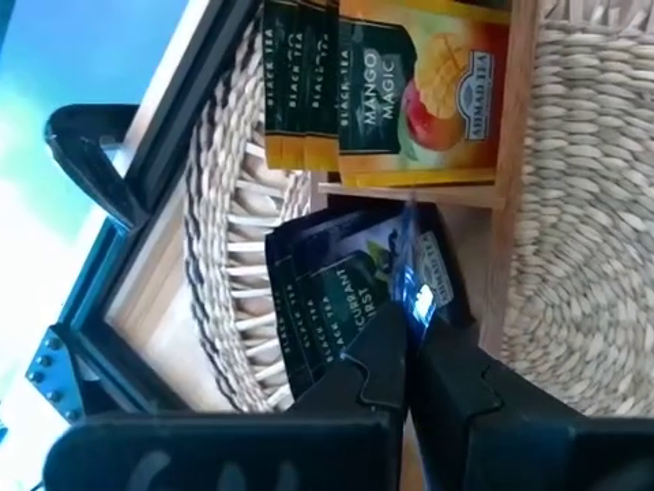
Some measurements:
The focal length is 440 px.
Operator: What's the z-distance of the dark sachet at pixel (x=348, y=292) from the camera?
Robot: roughly 6.3 inches
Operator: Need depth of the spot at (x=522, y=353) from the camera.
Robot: roughly 8.0 inches
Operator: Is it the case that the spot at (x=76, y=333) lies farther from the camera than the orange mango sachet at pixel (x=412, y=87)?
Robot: yes
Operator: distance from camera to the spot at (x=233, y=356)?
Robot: roughly 11.1 inches
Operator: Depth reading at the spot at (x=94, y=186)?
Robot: roughly 9.9 inches
